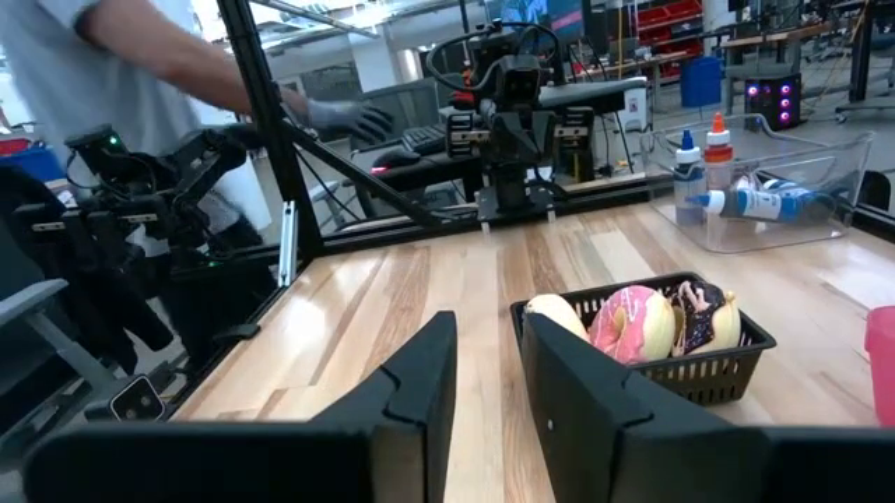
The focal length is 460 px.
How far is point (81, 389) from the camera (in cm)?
135.5
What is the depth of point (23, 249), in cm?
127.1
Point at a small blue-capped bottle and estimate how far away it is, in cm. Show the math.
Pixel: (691, 187)
Opposite edges: (690, 136), (690, 225)
Size in the image = 225 - 136 = 89 px
True size: about 11.2 cm
Depth = focal length * true size / size in the image = 460 * 11.2 / 89 = 57.9 cm
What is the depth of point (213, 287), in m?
0.880
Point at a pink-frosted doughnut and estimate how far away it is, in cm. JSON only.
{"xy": [632, 329], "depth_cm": 31.3}
